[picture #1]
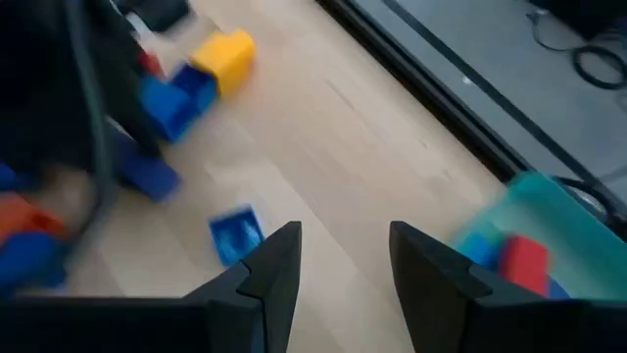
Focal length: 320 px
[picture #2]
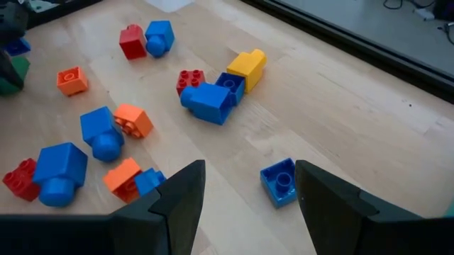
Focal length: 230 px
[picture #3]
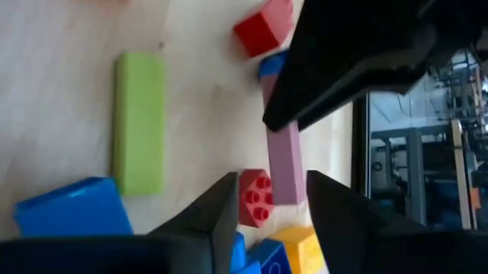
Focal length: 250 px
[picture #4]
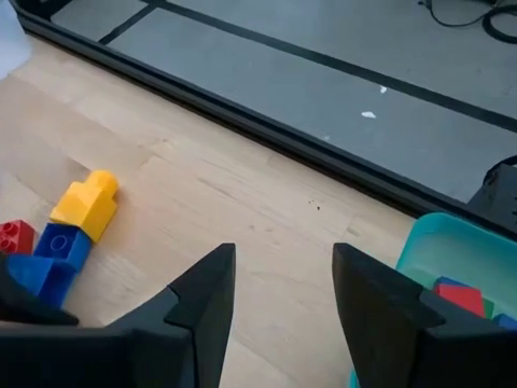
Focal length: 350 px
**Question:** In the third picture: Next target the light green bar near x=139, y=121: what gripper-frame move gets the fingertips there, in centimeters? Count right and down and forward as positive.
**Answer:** -6.6, -1.9, 2.7

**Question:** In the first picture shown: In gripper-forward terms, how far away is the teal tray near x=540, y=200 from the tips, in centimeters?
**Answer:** 11.5

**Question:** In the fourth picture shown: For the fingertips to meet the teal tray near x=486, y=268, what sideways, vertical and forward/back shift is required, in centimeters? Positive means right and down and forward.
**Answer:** 15.1, 7.5, 10.9

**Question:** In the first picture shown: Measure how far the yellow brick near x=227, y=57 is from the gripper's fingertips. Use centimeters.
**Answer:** 21.6

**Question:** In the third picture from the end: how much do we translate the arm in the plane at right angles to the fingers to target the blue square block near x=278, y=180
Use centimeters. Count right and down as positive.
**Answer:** 3.4, 6.1

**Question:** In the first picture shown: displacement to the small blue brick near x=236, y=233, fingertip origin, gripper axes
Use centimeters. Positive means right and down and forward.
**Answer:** -6.5, 5.7, 9.6

